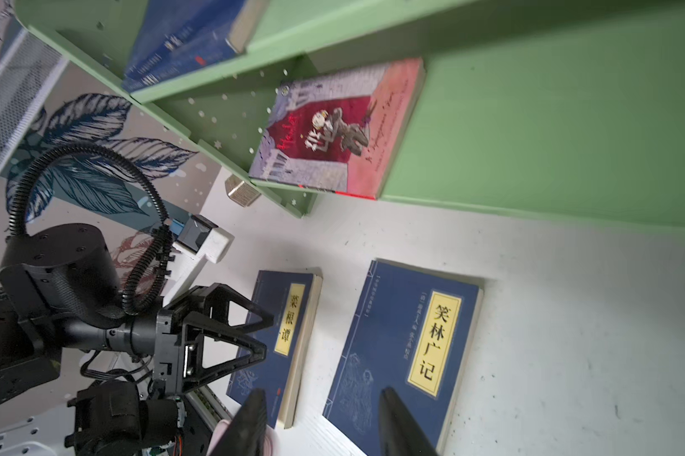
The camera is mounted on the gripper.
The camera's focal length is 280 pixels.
<question>Between the top blue book at pixel (179, 12) and the shelved navy book at pixel (408, 342), which would max() with key set to pixel x return, the shelved navy book at pixel (408, 342) or the top blue book at pixel (179, 12)?</question>
<answer>the shelved navy book</answer>
<question>Before grasping, the arm should get the top blue book at pixel (179, 12) into the image centre. Should the camera yaw right or left?</question>
<answer>left</answer>
<question>By the rule that equal-sized things look smaller with distance, which of two equal-sized objects at these positions would seem smallest, the shelved navy book at pixel (408, 342) or the top blue book at pixel (179, 12)?</question>
<answer>the shelved navy book</answer>
<question>Relative to the shelved navy book at pixel (408, 342), does the gripper go away from or toward it when sliding slightly right in the camera's view?</question>
<answer>toward</answer>
<question>Would the shelved navy book at pixel (408, 342) need a longer hook than the top blue book at pixel (179, 12) to pull it in to the camera?</question>
<answer>yes</answer>
<question>Suppose the image is rotated 180 degrees. Which of the top blue book at pixel (179, 12) or the shelved navy book at pixel (408, 342) would end up nearer the top edge?</question>
<answer>the shelved navy book</answer>
